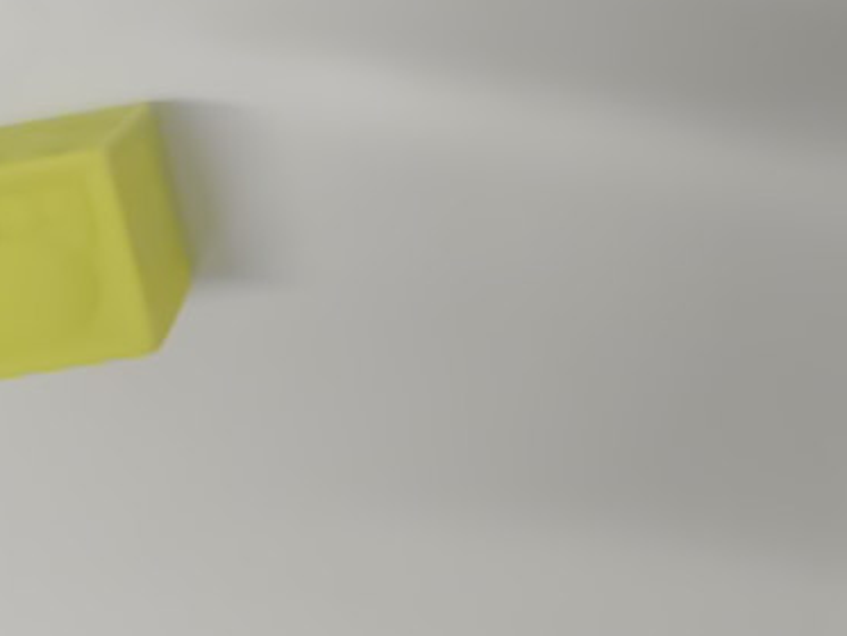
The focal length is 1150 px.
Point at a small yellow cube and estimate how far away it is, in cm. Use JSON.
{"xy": [37, 226], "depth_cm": 28.2}
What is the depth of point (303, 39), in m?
0.32
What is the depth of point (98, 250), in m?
0.28
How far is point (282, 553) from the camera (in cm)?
36.2
